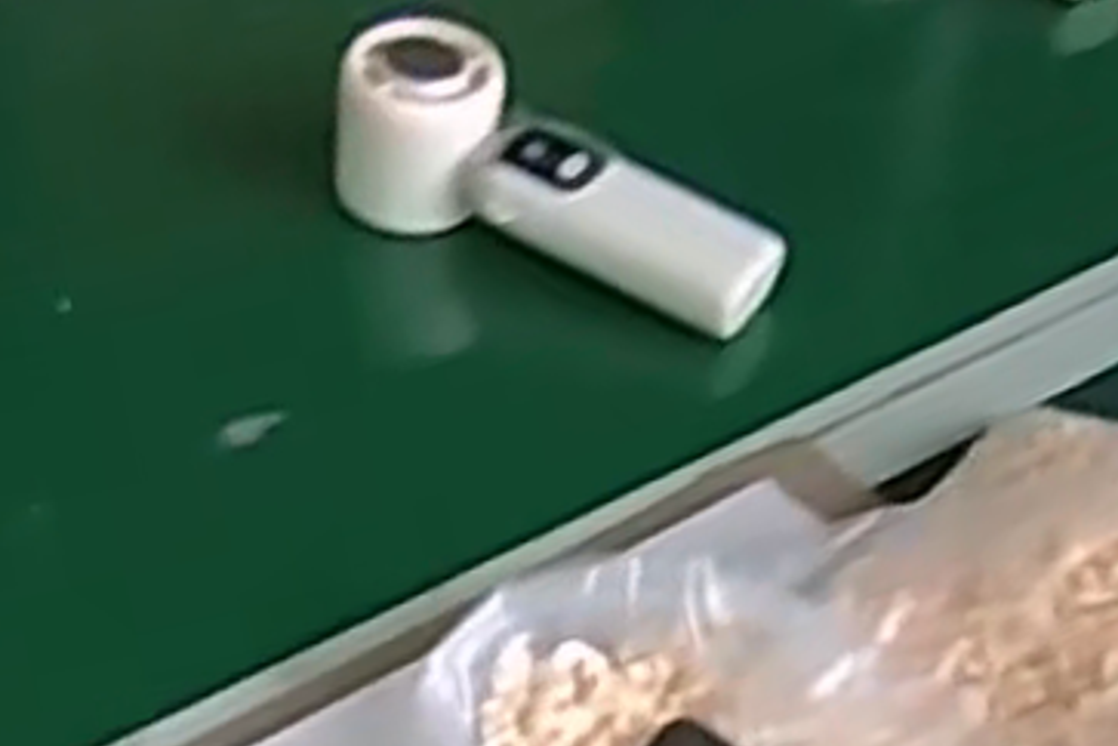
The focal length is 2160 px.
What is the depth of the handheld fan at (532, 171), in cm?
75.0
